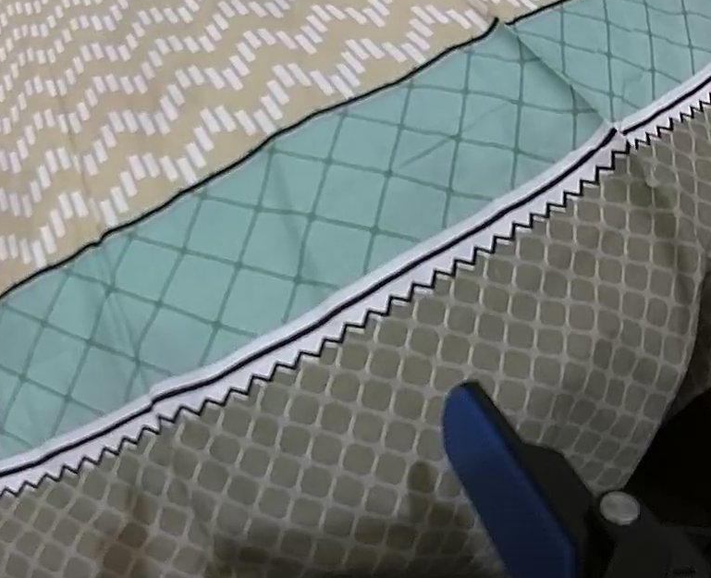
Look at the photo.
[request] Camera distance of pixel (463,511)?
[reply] ~7.5 inches
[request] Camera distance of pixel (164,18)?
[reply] ~11.4 inches
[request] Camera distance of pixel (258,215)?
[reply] ~9.2 inches
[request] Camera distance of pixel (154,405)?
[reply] ~8.1 inches
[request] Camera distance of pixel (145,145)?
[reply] ~10.1 inches
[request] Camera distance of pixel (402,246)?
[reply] ~8.8 inches
